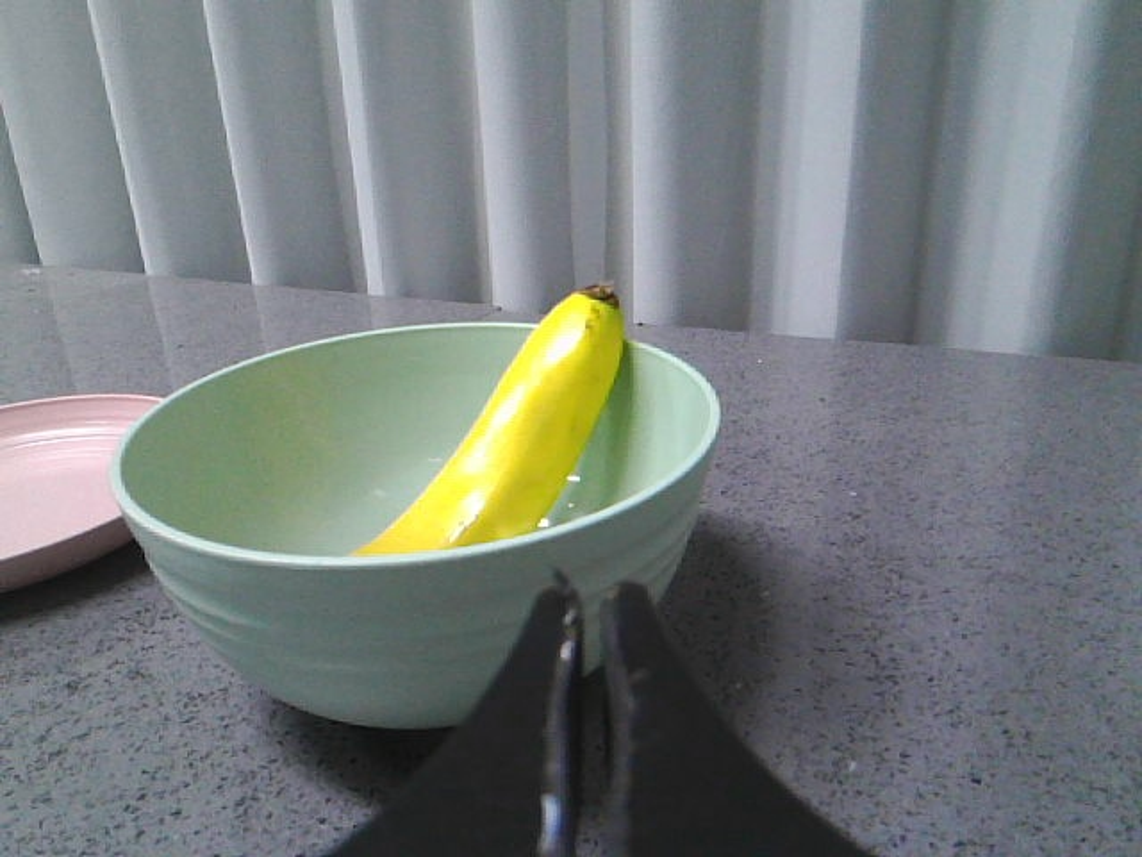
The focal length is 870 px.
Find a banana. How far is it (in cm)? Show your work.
Location: (505, 474)
Opposite edges: (478, 418), (563, 486)
Apparent size = sqrt((563 - 478)^2 + (486 - 418)^2) = 109 px
Actual size ≈ 4.2 cm
Depth = focal length * actual size / apparent size = 870 * 4.2 / 109 = 33.5 cm
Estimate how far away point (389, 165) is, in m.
0.771
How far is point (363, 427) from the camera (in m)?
0.380
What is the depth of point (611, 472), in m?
0.357
